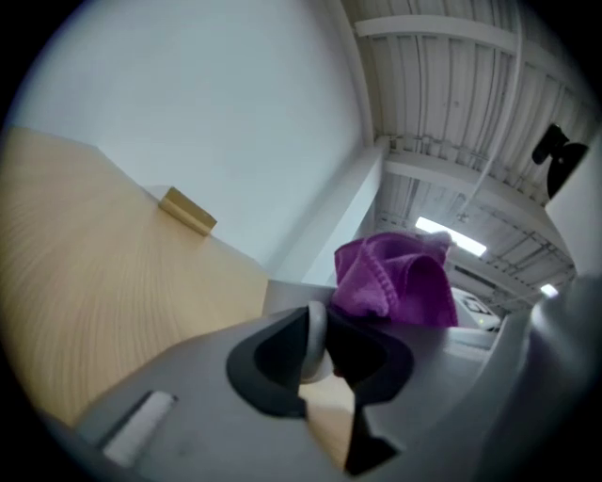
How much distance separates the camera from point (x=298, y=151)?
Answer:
Maybe 87 centimetres.
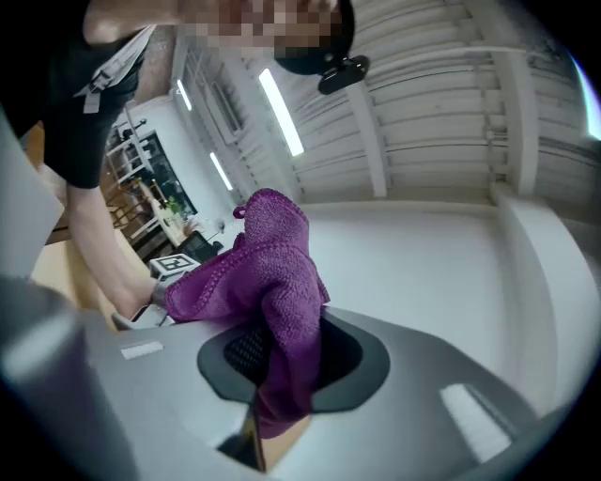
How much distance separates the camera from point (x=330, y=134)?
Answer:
Maybe 171 centimetres.
